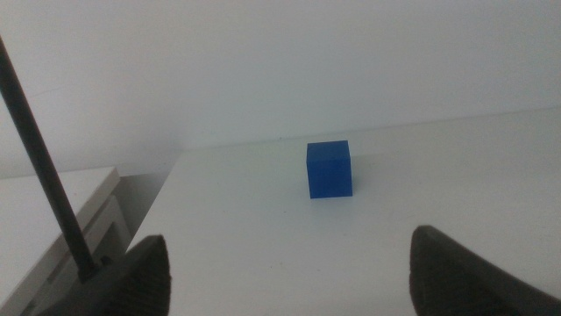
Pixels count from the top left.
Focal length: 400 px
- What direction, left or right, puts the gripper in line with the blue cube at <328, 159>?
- Right
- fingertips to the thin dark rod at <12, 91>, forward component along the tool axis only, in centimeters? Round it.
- About 29 centimeters
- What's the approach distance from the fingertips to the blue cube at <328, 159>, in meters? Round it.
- About 0.32 meters
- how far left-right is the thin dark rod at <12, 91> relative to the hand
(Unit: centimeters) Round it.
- Left 26 centimeters
